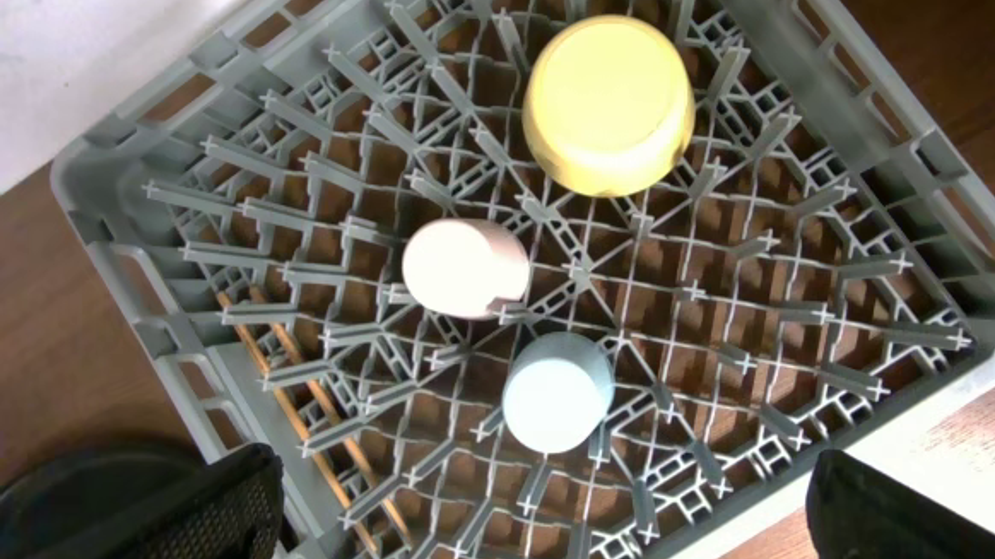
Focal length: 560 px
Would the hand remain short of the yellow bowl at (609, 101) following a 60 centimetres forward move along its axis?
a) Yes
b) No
b)
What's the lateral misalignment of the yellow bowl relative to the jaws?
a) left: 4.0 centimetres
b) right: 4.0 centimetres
b)
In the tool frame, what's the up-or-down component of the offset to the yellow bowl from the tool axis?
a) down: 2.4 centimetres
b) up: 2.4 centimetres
b)
